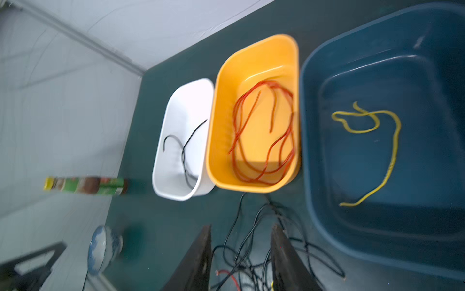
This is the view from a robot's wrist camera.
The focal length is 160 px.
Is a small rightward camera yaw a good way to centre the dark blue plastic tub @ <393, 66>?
yes

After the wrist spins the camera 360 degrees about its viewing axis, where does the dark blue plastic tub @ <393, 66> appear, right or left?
right

